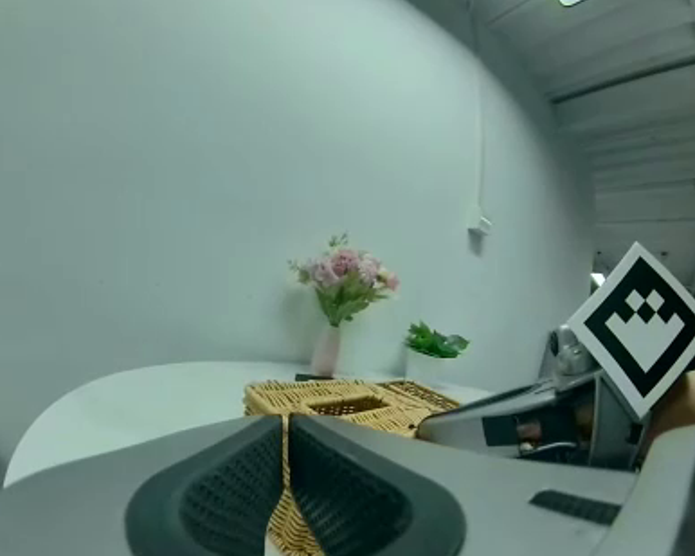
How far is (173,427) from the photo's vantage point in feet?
0.857

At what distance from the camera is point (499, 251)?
1240 millimetres

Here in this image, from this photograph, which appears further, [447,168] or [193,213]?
[447,168]

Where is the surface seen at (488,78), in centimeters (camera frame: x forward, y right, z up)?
(123.6, 78.9, 103.9)

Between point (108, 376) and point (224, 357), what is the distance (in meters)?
0.313

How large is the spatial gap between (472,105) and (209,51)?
1116 millimetres

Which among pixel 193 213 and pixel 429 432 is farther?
pixel 193 213

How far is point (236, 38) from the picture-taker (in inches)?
22.25

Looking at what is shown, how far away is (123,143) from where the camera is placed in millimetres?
447

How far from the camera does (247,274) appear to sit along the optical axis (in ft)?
2.042

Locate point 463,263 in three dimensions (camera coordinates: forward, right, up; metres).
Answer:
(1.077, 0.461, 0.057)

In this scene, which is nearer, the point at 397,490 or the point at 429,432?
the point at 397,490

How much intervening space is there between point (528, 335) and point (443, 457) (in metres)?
1.793

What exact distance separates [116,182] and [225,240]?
0.949 ft

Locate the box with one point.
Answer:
[342,400]

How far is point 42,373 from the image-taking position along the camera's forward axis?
0.361 metres

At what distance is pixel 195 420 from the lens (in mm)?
295

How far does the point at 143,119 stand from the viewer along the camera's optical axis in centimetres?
46.5
